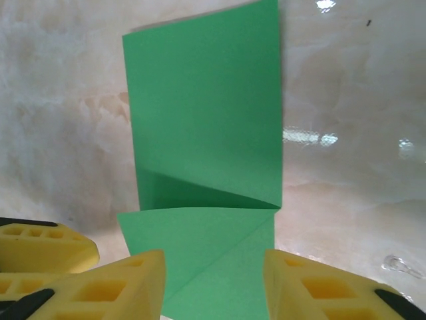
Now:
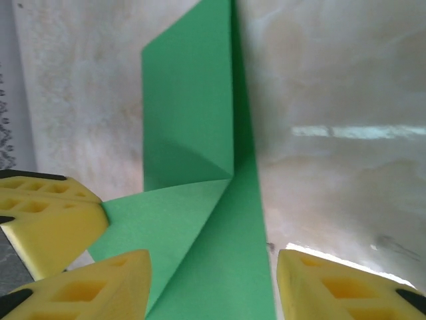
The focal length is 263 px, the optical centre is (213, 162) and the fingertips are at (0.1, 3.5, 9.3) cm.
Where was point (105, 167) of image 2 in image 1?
[45, 160]
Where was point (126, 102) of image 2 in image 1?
[94, 90]
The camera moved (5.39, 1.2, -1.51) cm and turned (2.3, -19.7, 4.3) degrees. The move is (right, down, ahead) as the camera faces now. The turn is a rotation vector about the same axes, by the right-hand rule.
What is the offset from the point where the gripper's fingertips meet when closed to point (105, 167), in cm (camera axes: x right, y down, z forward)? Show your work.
In image 1: (45, 160)
Lens distortion: small
With the camera's turn undone = (45, 160) rotated by (-2.3, 19.7, -4.3) degrees = (153, 178)
Disparity in x = 153 - 105 = 48 px
Pixels from centre = 153 - 213 = -60 px
Depth = (focal length * move right - pixels from centre * move ahead) / disparity = (263 * 5.39 - (-60) * (-1.51)) / 48 = (1417.57 - 90.6) / 48 = 1326.97 / 48 = 27.6 cm
Right of the camera = (x - centre x) * depth / focal length = (105 - 213) * 27.6 / 263 = -11.3 cm
Down from the camera = (y - centre y) * depth / focal length = (167 - 162) * 27.6 / 263 = 0.5 cm
Offset = (right, down, depth) - fingertips = (-11.3, 0.5, 27.6) - (0.1, 3.5, 9.3) = (-11.4, -3.0, 18.3) cm
Between the fingers? no
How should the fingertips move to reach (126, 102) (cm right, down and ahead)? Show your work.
In image 1: (94, 90)
Lens distortion: small
With the camera's turn undone = (94, 90) rotated by (-2.3, 19.7, -4.3) degrees = (188, 112)
Disparity in x = 188 - 126 = 62 px
Pixels from centre = 188 - 213 = -25 px
Depth = (focal length * move right - pixels from centre * move ahead) / disparity = (263 * 5.39 - (-25) * (-1.51)) / 62 = (1417.57 - 37.75) / 62 = 1379.82 / 62 = 22.3 cm
Right of the camera = (x - centre x) * depth / focal length = (126 - 213) * 22.3 / 263 = -7.4 cm
Down from the camera = (y - centre y) * depth / focal length = (102 - 162) * 22.3 / 263 = -5.1 cm
Offset = (right, down, depth) - fingertips = (-7.4, -5.1, 22.3) - (0.1, 3.5, 9.3) = (-7.5, -8.6, 13.0) cm
Between the fingers? no
